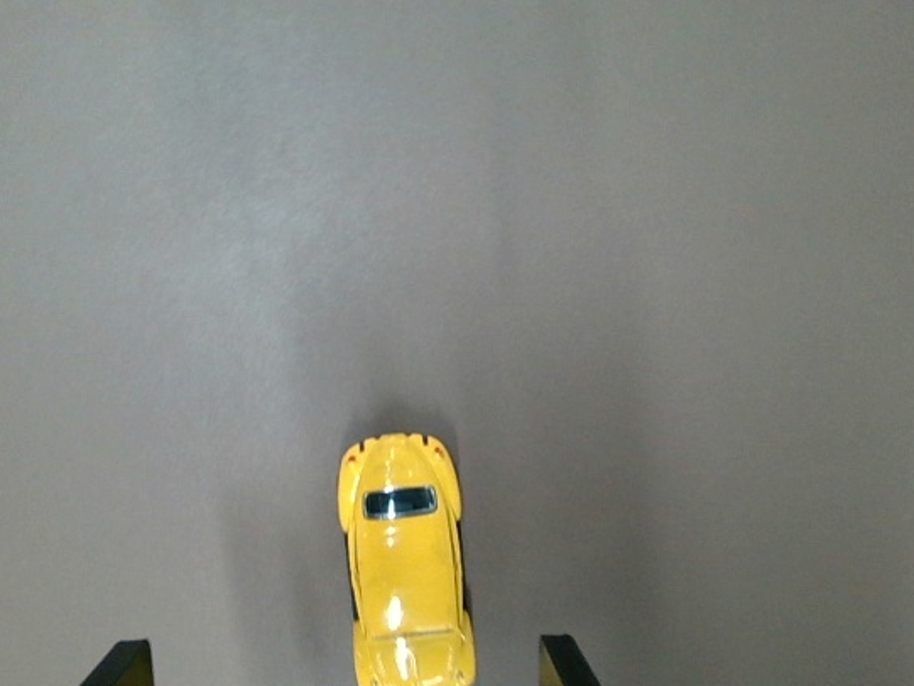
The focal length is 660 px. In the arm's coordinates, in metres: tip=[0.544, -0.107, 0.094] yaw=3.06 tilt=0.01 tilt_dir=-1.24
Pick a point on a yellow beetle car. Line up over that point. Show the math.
Yellow beetle car: pixel (397, 497)
Going straight down, the gripper lands at: (361, 552)
Error right in the image ~ 0.014 m
Error up in the image ~ 0.018 m
Image right, in the arm's axes = (cos(yaw), sin(yaw)) = (cos(3.06), sin(3.06)) = (-0.997, 0.082)
Image up, in the arm's axes = (-sin(yaw), cos(yaw)) = (-0.082, -0.997)
Move = error right * image right + error up * image up = 0.014 * (-0.997, 0.082) + 0.018 * (-0.082, -0.997) = (-0.015, -0.017) m
Goal = tip + move = (0.544, -0.107) + (-0.015, -0.017) = (0.529, -0.124) m
Length of the move = sqrt((-0.015)**2 + (-0.017)**2) = 0.023 m
Lined up to begin with (within 0.02 m)? 0.023 >= 0.02, so no
